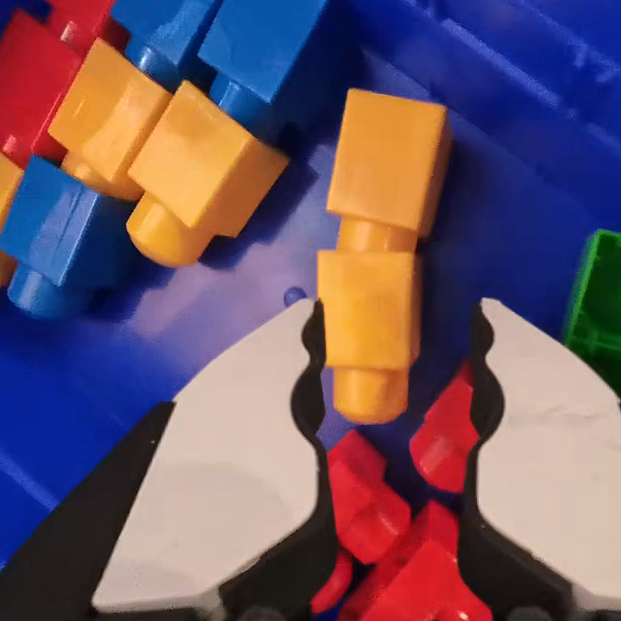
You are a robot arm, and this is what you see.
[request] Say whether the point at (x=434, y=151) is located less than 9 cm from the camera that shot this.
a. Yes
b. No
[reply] b. No
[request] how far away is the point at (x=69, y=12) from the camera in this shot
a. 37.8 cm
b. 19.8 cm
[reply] b. 19.8 cm
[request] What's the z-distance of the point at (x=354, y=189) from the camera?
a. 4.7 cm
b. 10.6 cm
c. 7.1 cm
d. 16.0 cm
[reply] d. 16.0 cm
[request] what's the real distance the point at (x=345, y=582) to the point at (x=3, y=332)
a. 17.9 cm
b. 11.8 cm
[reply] a. 17.9 cm
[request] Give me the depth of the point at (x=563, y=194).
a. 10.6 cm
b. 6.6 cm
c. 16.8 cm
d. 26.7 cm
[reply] c. 16.8 cm
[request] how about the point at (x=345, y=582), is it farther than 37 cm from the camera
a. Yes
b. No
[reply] b. No
